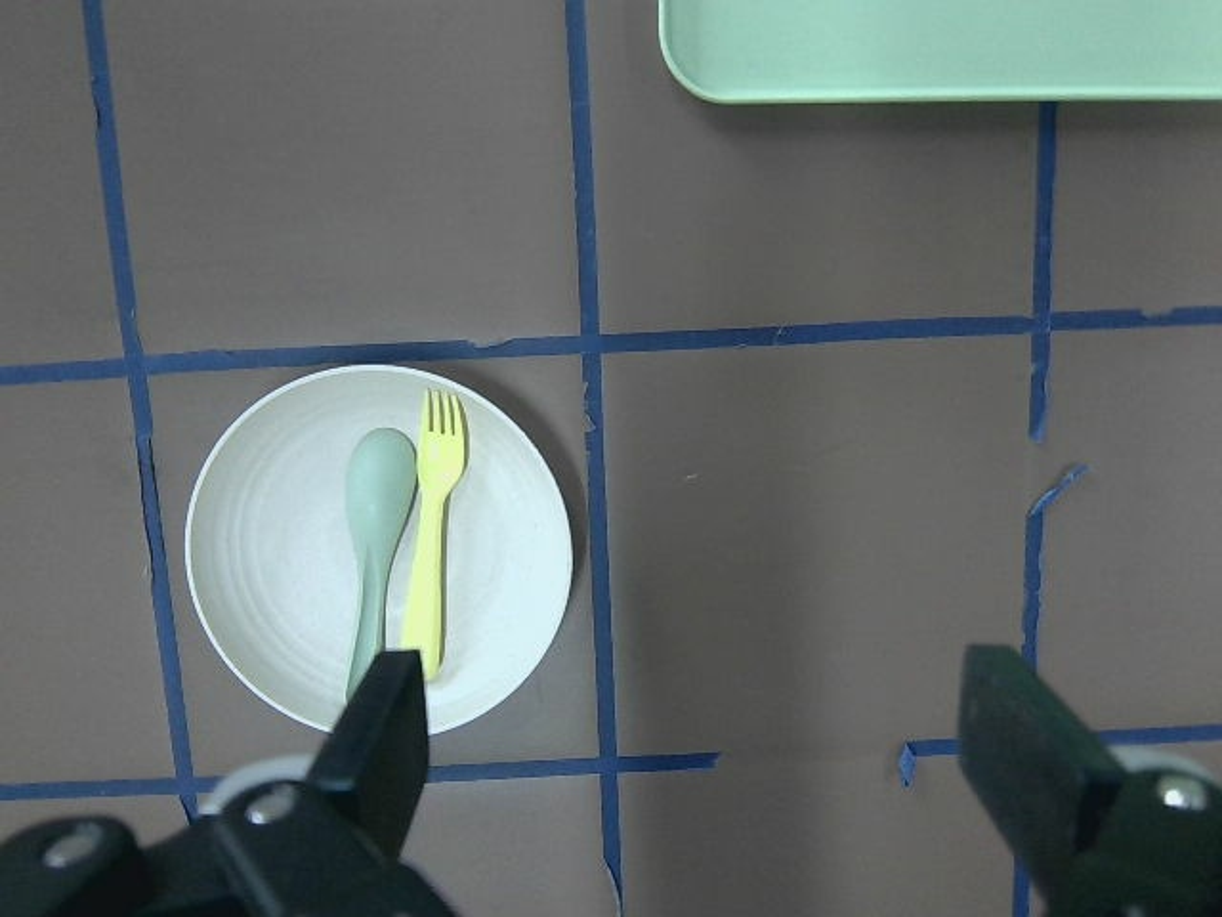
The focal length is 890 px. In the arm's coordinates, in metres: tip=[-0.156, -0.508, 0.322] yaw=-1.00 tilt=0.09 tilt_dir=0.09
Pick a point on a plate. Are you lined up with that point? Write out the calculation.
Plate: pixel (270, 549)
Where the gripper would land: (637, 452)
Gap right in the image ≈ -0.198 m
Gap up in the image ≈ -0.047 m
Image right, in the arm's axes = (cos(yaw), sin(yaw)) = (cos(-1.00), sin(-1.00)) = (0.540, -0.841)
Image up, in the arm's axes = (-sin(yaw), cos(yaw)) = (0.841, 0.540)
Move = gap right × image right + gap up × image up = -0.198 × (0.540, -0.841) + (-0.047) × (0.841, 0.540) = (-0.146, 0.141) m
Target = tip + move = (-0.156, -0.508) + (-0.146, 0.141) = (-0.302, -0.367) m
Length of the move = √((-0.146)² + 0.141²) = 0.203 m
Lined up (within 0.02 m)? 0.203 ≥ 0.02, so no
